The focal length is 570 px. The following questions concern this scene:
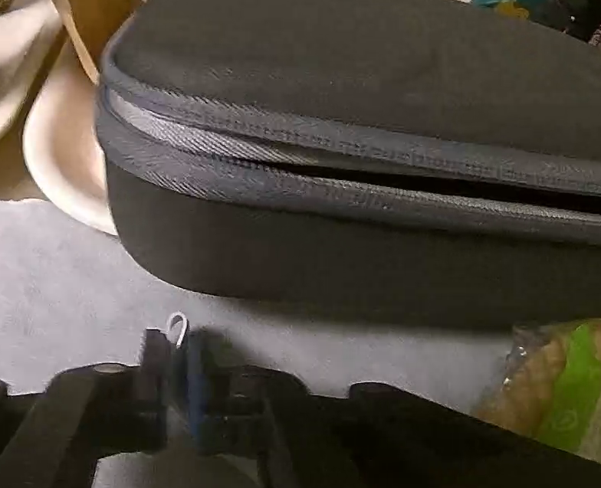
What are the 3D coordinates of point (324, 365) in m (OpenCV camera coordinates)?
(0.008, 0.037, 0.175)

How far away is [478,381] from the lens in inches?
7.05

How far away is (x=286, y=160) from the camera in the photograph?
0.122 m

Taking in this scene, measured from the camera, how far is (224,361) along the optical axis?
0.552 feet

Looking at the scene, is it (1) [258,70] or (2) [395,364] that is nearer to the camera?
(1) [258,70]

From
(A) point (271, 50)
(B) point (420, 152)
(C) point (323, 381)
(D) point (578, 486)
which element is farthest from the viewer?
(C) point (323, 381)

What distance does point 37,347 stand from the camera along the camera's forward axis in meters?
0.157

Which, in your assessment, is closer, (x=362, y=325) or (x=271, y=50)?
(x=271, y=50)

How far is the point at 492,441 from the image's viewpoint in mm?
78

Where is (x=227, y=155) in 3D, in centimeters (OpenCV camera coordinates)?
(-1.6, -1.9, 12.2)

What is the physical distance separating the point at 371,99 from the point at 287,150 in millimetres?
29

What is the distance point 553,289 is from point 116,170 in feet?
0.407

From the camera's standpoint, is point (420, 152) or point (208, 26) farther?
point (208, 26)

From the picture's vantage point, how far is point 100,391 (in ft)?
0.289

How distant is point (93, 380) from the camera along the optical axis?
0.090 meters

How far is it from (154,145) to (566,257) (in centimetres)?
11.2

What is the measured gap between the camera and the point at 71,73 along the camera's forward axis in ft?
0.759

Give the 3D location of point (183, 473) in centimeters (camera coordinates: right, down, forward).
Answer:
(-2.8, 5.9, 13.7)

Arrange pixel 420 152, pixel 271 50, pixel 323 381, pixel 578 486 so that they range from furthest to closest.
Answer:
pixel 323 381 → pixel 271 50 → pixel 420 152 → pixel 578 486

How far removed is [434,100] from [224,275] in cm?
6.9

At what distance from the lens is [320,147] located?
0.399 feet
